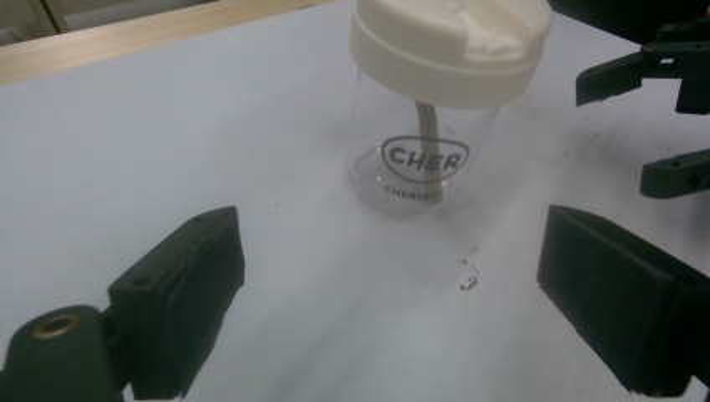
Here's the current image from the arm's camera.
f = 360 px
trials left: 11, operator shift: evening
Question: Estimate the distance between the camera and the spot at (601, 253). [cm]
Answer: Around 7.6 centimetres.

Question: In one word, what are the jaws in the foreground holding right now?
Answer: Nothing

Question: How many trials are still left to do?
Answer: There are 11 trials left.

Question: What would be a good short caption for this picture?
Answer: Lidded clear cup before an open gripper

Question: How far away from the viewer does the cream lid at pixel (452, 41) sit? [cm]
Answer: Around 12.6 centimetres.

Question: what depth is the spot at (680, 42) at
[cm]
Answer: Around 22.9 centimetres.

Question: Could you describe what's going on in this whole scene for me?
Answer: A clear cup with a cream lid and a straw inside stands on a pale tabletop, with dark lettering on its side. Two dark gripper jaws are spread open in the foreground, and more dark mechanical parts show at the right edge. A strip of light wood runs along the far edge of the table.

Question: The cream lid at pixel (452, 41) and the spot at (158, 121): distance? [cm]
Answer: Around 20.8 centimetres.

